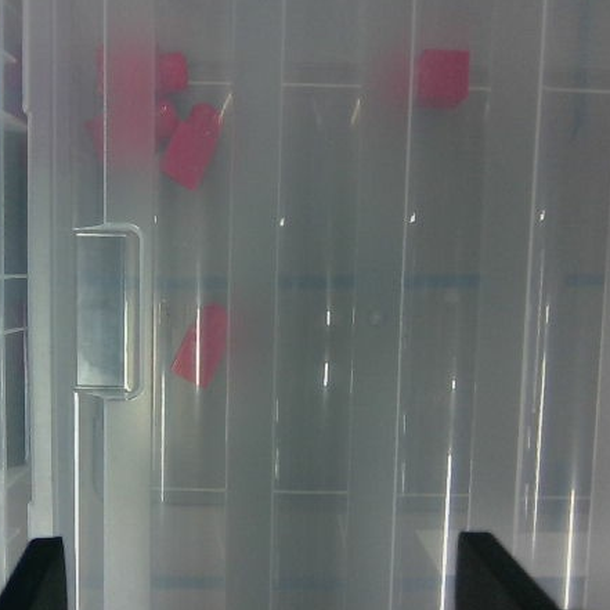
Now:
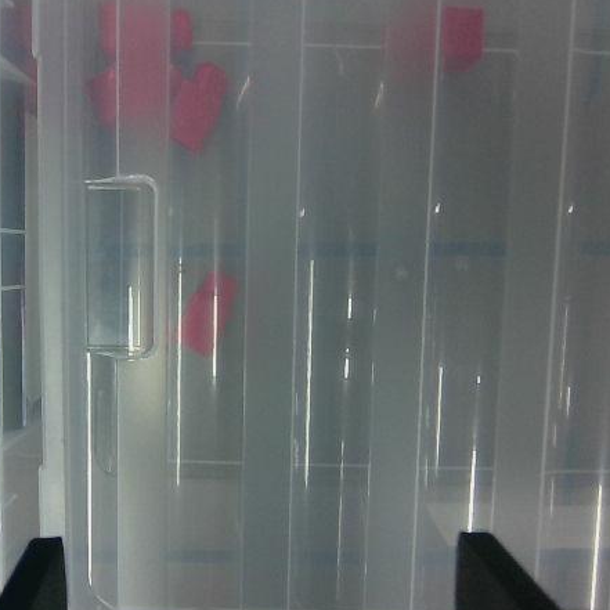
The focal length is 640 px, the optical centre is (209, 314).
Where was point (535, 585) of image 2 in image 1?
on the gripper
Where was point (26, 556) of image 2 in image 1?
on the gripper
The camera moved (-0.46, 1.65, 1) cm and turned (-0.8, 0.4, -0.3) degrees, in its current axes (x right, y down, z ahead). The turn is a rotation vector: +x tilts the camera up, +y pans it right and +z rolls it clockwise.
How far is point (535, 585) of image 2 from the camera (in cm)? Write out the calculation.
Same point in image 1: it moves with the camera, so can't triangulate
Estimated depth: about 12.0 cm
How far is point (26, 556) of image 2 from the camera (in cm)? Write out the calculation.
Same point in image 1: it moves with the camera, so can't triangulate
Estimated depth: about 13.4 cm
